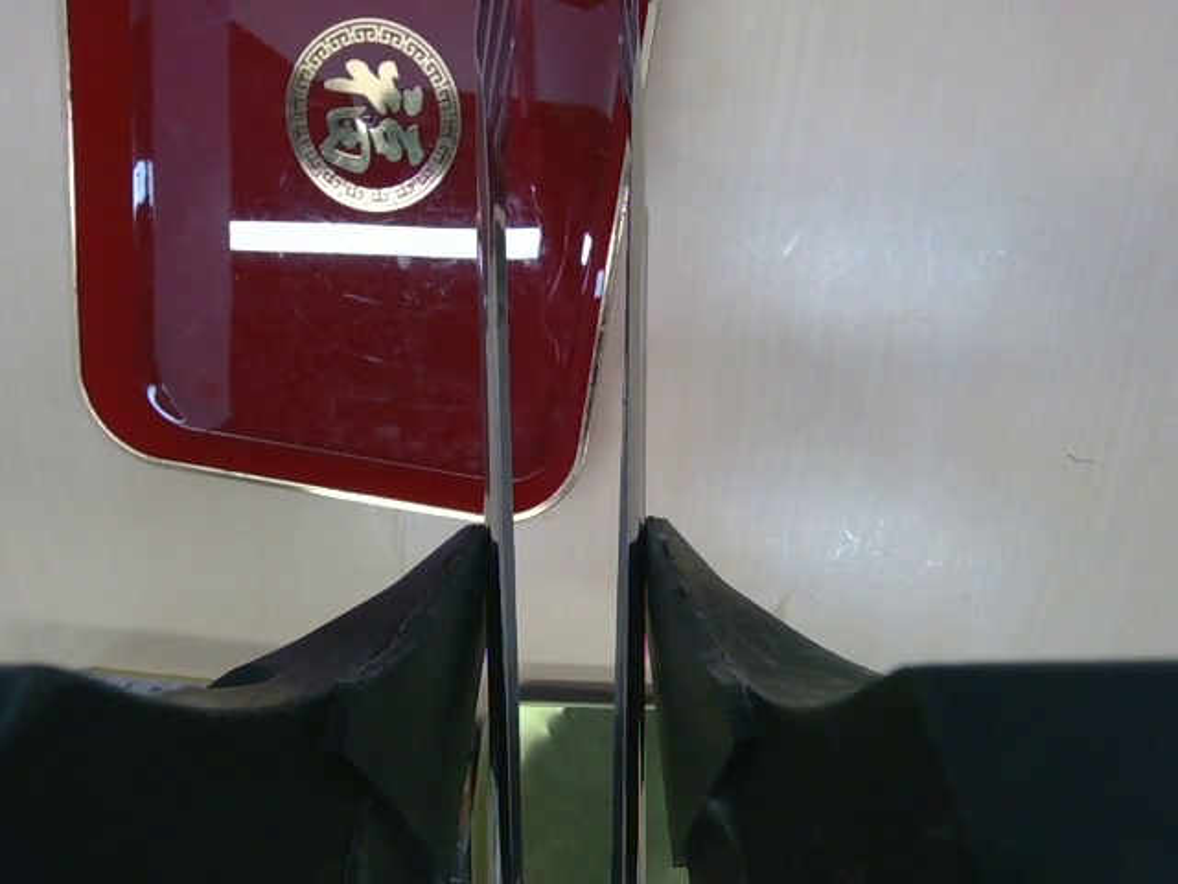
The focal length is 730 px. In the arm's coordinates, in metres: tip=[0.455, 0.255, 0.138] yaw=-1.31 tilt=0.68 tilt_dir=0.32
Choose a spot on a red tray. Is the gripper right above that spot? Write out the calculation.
Red tray: at (277, 203)
Where the gripper would land: (591, 451)
Offset right in the picture ≈ -0.100 m
Offset up in the picture ≈ 0.082 m
Picture right, in the arm's axes = (cos(yaw), sin(yaw)) = (cos(-1.31), sin(-1.31)) = (0.258, -0.966)
Picture up, in the arm's axes = (-sin(yaw), cos(yaw)) = (0.966, 0.258)
Move = offset right × picture right + offset up × picture up = -0.100 × (0.258, -0.966) + 0.082 × (0.966, 0.258) = (0.053, 0.118) m
Target = tip + move = (0.455, 0.255) + (0.053, 0.118) = (0.508, 0.373) m
Distance to move = √(0.053² + 0.118²) = 0.129 m
Lined up (within 0.02 m)? 0.129 ≥ 0.02, so no
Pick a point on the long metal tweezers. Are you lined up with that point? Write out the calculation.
Long metal tweezers: at (488, 32)
Where the gripper would land: (591, 451)
Offset right in the picture ≈ -0.029 m
Offset up in the picture ≈ 0.130 m
Picture right, in the arm's axes = (cos(yaw), sin(yaw)) = (cos(-1.31), sin(-1.31)) = (0.258, -0.966)
Picture up, in the arm's axes = (-sin(yaw), cos(yaw)) = (0.966, 0.258)
Move = offset right × picture right + offset up × picture up = -0.029 × (0.258, -0.966) + 0.130 × (0.966, 0.258) = (0.118, 0.062) m
Target = tip + move = (0.455, 0.255) + (0.118, 0.062) = (0.573, 0.317) m
Distance to move = √(0.118² + 0.062²) = 0.133 m
Lined up (within 0.02 m)? 0.133 ≥ 0.02, so no
